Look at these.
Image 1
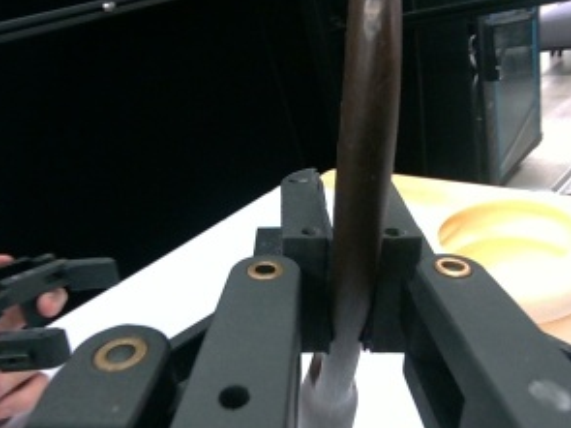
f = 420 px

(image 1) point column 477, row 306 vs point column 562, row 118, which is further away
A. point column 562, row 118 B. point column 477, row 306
A.

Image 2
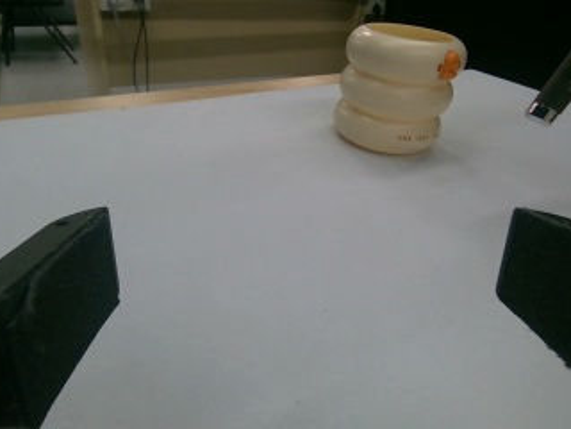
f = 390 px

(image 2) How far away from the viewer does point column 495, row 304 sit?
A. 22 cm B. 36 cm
A.

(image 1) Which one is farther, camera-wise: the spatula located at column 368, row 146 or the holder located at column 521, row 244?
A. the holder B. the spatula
A.

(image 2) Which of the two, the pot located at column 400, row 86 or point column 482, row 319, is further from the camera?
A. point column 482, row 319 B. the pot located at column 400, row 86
B.

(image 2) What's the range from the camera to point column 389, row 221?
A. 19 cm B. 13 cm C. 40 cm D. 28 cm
D.

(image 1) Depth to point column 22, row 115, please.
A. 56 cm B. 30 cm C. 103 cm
C.

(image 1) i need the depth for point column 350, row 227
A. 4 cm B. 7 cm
B.

